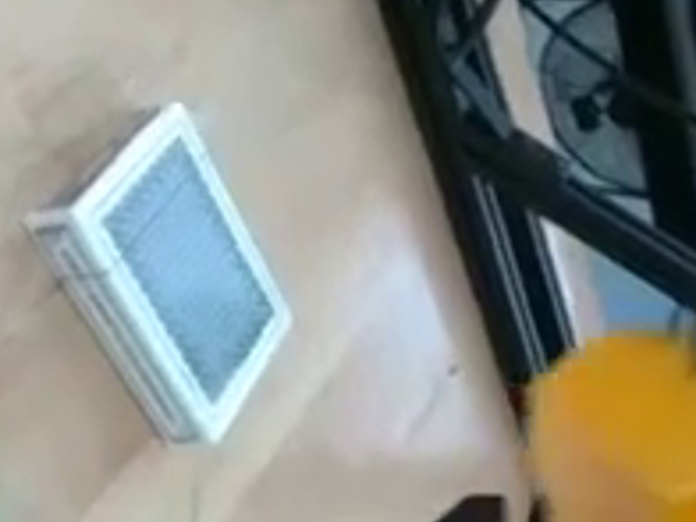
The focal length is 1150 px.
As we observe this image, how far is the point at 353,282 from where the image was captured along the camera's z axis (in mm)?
503

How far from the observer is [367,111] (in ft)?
1.738

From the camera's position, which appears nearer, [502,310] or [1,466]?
[1,466]

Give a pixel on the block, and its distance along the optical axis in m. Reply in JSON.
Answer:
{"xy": [633, 484], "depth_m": 0.099}

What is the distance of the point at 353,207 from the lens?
1.674 feet

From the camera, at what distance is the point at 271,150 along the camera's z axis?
459 millimetres

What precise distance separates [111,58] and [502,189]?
248 mm

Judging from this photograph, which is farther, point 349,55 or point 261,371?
point 349,55

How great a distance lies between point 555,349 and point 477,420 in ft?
0.307

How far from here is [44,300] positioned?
34.6 cm

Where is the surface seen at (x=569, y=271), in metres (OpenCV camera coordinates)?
(0.144, 0.007, 0.729)

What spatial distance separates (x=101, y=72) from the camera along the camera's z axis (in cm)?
37.9

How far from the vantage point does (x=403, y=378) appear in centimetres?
53.2

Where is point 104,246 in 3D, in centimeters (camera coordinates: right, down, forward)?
(-6.8, -0.3, 34.4)

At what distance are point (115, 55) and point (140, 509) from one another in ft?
0.476

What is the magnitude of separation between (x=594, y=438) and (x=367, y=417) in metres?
0.394

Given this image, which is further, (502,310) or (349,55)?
(502,310)

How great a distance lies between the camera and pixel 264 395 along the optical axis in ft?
1.425
